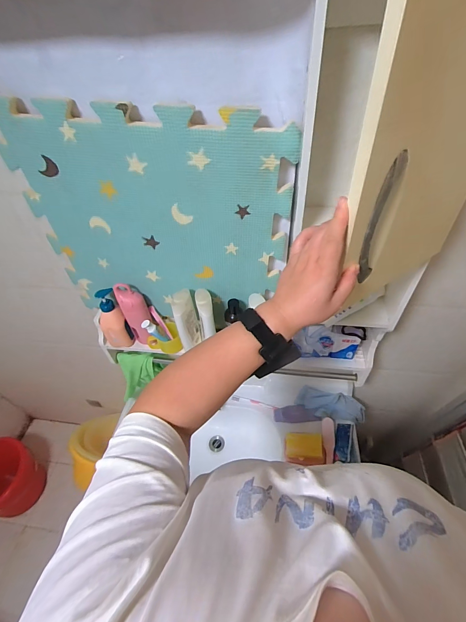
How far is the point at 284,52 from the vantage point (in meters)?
0.421

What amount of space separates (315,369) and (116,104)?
782 mm

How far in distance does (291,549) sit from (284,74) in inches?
22.67

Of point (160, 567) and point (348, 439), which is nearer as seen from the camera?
point (160, 567)

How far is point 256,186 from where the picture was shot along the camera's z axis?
20.89 inches

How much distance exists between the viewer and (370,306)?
695 mm

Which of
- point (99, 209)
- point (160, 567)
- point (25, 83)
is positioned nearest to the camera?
point (160, 567)

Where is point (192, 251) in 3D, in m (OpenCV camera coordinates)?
(-0.093, -0.135, 0.666)

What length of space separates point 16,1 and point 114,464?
1.960ft

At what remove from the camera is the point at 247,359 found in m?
0.339

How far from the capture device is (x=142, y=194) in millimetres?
572

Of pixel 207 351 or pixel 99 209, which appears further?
pixel 99 209

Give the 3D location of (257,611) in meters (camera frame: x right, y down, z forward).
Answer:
(0.014, 0.171, 0.167)

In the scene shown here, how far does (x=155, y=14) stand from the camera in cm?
39.8

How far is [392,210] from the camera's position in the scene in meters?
0.328

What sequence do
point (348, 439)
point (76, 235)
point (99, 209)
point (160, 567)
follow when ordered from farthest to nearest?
point (348, 439)
point (76, 235)
point (99, 209)
point (160, 567)

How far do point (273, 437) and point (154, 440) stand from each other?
3.065 feet

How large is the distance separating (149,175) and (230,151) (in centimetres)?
15.7

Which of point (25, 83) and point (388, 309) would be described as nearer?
point (25, 83)

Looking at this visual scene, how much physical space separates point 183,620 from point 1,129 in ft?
2.282

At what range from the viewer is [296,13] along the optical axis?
1.268 ft

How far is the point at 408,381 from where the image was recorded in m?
1.100

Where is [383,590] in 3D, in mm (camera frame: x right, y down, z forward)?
(88, 163, 171)
